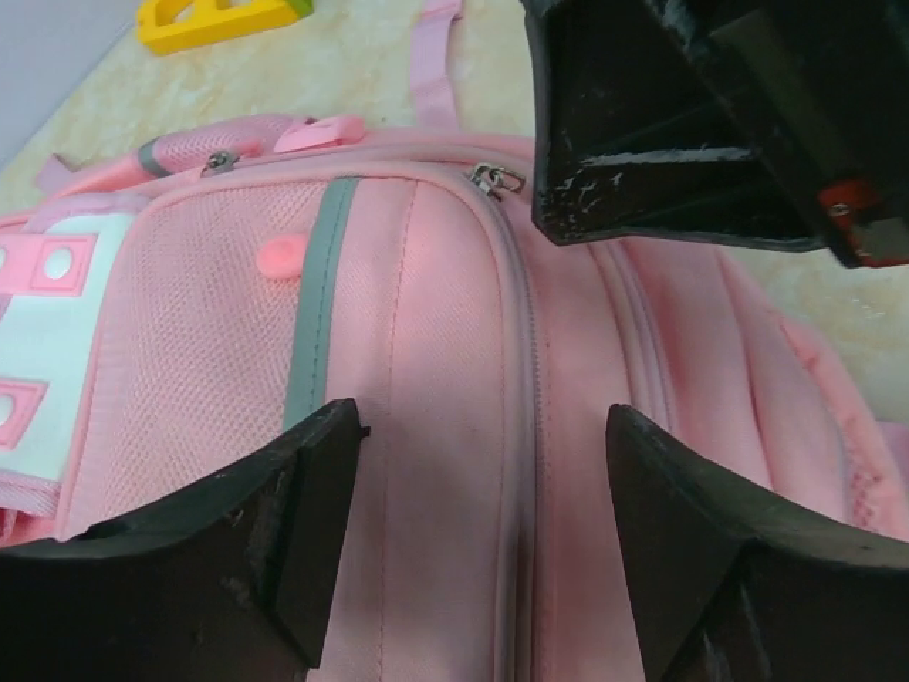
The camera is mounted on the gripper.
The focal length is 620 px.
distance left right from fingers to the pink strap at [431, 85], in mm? 27 left
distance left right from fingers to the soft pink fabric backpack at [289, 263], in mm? 53 left
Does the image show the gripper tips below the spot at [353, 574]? no
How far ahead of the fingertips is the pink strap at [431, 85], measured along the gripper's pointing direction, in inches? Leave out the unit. 10.1
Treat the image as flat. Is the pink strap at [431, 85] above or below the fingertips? above
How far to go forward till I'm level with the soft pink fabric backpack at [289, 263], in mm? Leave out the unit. 45
